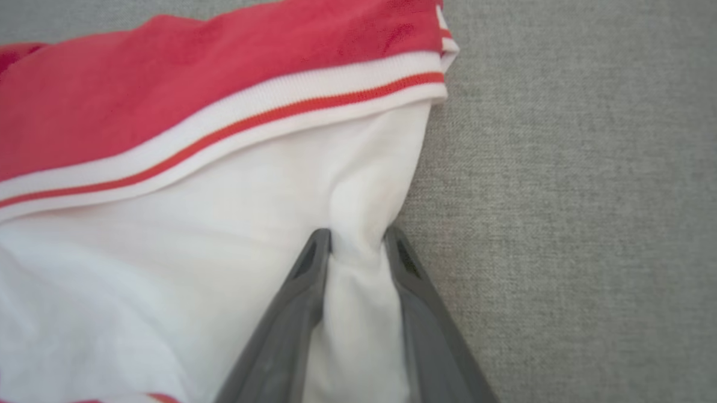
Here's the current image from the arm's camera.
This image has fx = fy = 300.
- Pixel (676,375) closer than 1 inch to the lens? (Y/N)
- N
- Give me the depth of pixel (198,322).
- around 3.9 inches
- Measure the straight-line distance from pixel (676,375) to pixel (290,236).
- around 5.3 inches
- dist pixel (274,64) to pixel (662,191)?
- around 5.6 inches
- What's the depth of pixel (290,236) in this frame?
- around 4.3 inches
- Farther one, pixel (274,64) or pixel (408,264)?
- pixel (274,64)
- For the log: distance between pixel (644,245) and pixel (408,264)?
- around 3.1 inches
